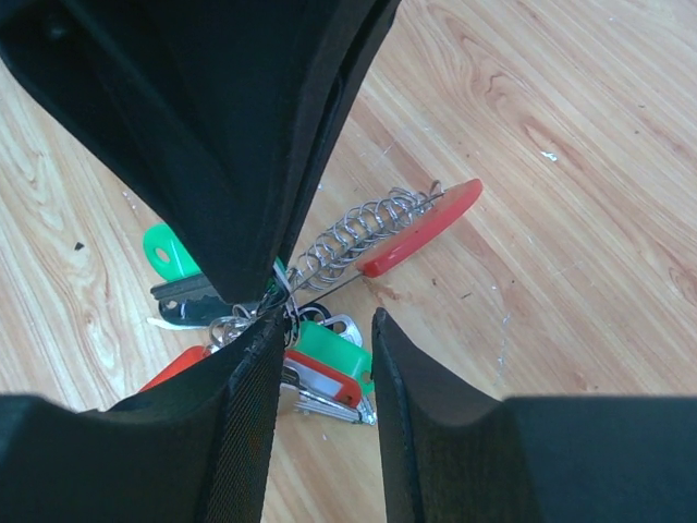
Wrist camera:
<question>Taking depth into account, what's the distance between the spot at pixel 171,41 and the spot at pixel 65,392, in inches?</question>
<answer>roughly 7 inches</answer>
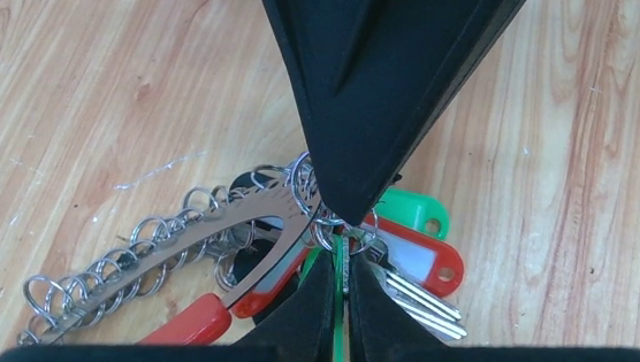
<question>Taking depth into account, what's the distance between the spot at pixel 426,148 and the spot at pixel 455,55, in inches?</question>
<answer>roughly 4 inches</answer>
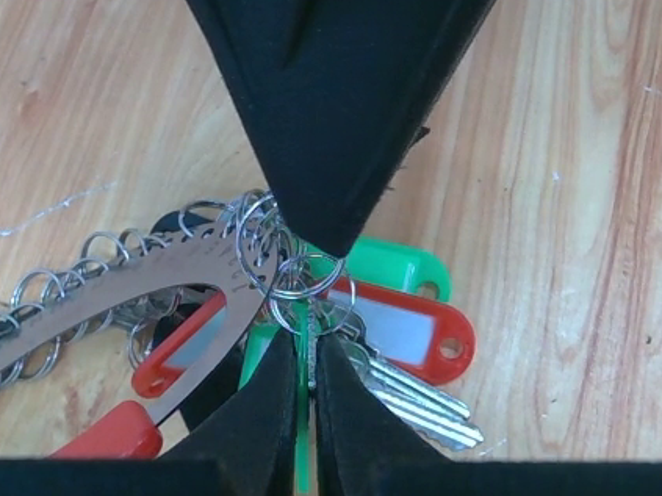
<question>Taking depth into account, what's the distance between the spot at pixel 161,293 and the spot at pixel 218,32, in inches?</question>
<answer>roughly 4 inches</answer>
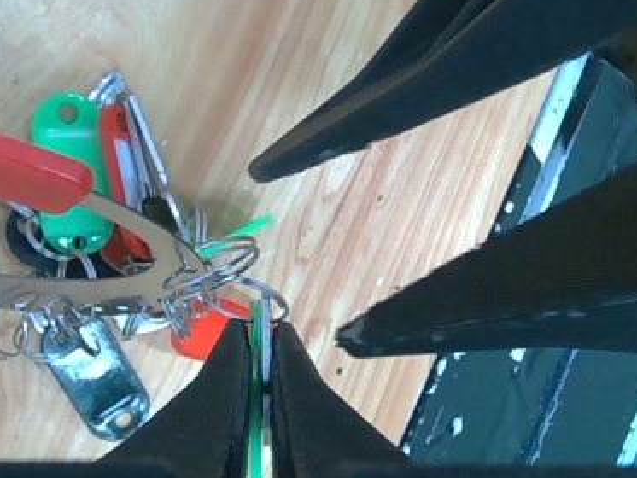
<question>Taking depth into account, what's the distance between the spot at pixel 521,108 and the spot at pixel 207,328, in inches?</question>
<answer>roughly 6 inches</answer>
